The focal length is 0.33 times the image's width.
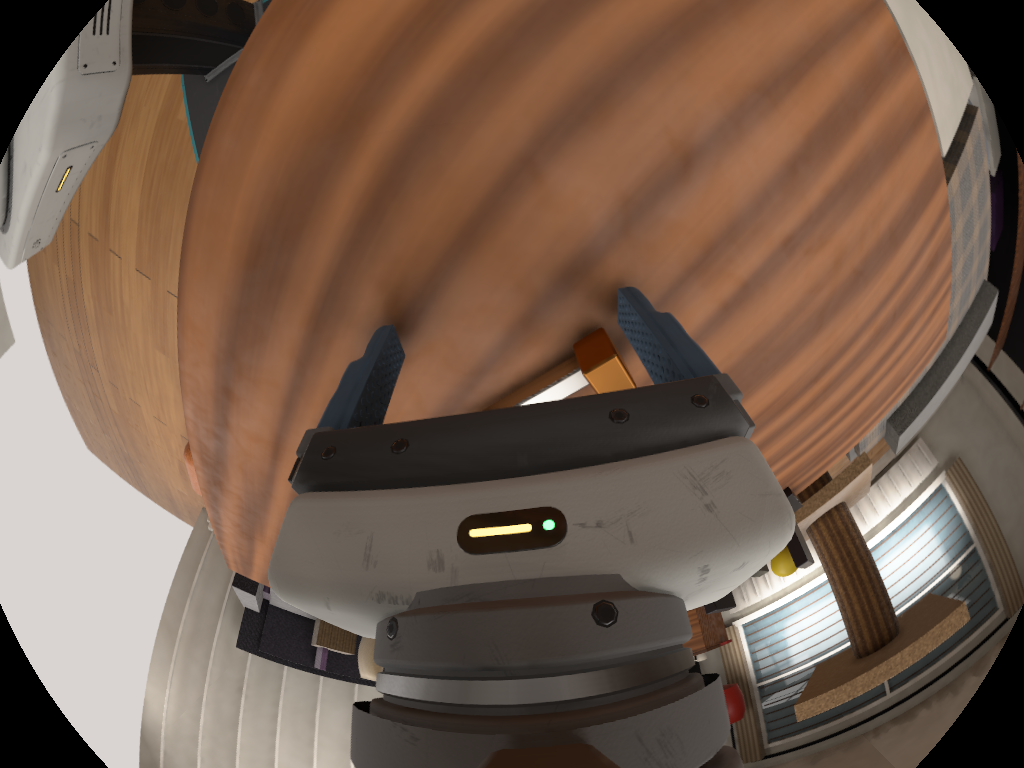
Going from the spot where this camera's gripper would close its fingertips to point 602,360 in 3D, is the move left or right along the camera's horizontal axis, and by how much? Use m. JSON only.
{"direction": "right", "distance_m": 0.045}

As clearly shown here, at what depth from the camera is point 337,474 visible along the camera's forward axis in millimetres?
70

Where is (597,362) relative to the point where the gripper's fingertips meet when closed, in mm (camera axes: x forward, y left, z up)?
(-5, -43, -20)

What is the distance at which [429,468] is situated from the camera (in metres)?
0.068

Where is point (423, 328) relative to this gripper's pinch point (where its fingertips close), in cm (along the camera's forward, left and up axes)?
(0.9, 4.4, -0.2)

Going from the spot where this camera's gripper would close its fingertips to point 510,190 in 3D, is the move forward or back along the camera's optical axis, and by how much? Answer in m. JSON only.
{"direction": "back", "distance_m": 0.032}

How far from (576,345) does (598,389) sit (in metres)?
0.027

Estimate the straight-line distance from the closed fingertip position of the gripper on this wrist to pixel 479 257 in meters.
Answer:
0.033

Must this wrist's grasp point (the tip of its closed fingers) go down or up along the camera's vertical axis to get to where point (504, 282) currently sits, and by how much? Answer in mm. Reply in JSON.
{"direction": "up", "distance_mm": 18}

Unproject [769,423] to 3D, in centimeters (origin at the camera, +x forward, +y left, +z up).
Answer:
(23.6, -22.9, -3.5)

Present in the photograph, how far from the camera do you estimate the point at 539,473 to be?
66 mm

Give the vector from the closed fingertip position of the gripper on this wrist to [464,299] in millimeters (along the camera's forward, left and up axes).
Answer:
(0, 21, 11)

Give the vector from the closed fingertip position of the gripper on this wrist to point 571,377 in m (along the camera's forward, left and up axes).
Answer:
(0.016, -0.034, -0.027)

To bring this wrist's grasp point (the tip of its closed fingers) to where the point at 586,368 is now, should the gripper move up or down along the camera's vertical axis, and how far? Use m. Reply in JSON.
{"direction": "down", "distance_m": 0.023}

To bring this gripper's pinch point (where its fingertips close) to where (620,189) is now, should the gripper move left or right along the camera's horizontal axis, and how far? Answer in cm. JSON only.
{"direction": "right", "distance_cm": 5.1}

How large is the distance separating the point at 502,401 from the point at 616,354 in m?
0.076

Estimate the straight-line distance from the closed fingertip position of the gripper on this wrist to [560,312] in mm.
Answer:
29

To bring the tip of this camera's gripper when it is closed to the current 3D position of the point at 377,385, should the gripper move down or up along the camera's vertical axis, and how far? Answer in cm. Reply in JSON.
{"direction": "down", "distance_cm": 3.1}

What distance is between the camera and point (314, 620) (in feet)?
5.905
